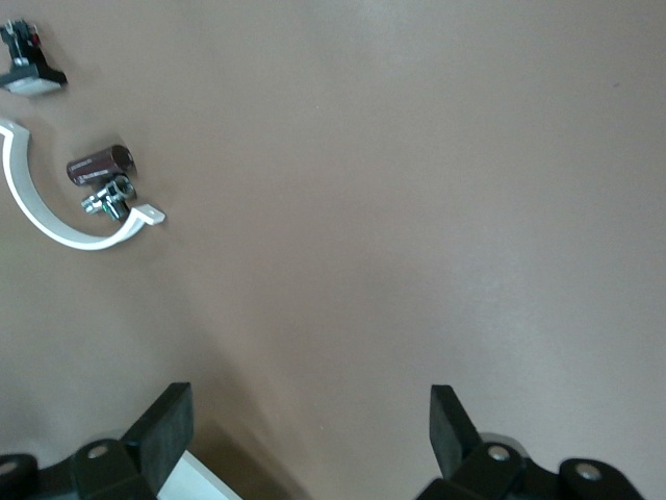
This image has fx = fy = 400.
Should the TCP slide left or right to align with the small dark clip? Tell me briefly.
Hmm, left.

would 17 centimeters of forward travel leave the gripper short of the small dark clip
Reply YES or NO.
YES

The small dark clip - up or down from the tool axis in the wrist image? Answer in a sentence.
Nudge it up.

